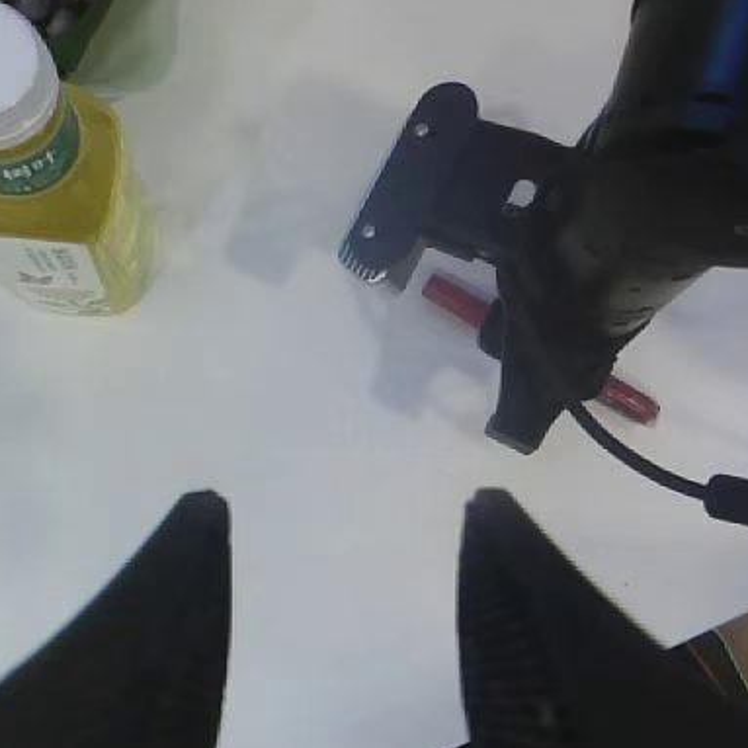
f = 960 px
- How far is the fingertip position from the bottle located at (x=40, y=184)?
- About 232 millimeters.
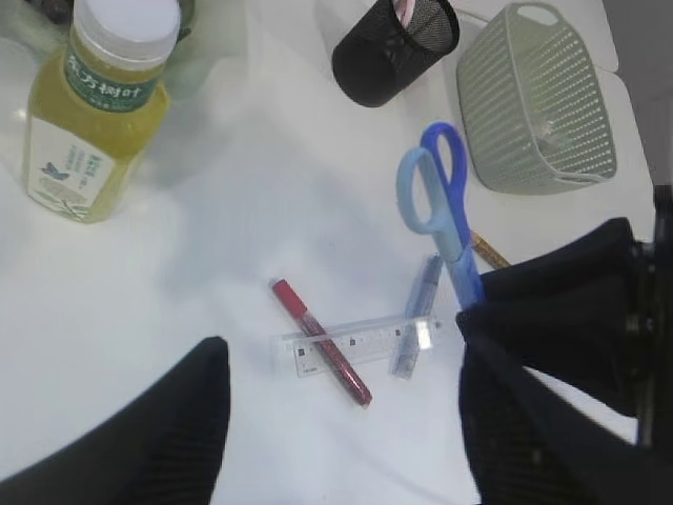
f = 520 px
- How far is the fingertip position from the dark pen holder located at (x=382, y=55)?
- About 411 millimeters.
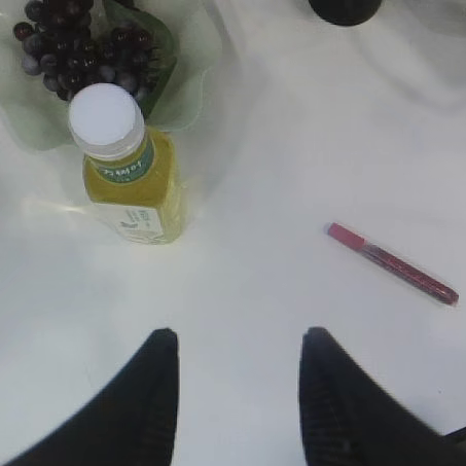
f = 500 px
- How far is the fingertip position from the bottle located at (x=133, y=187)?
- About 236 millimeters.
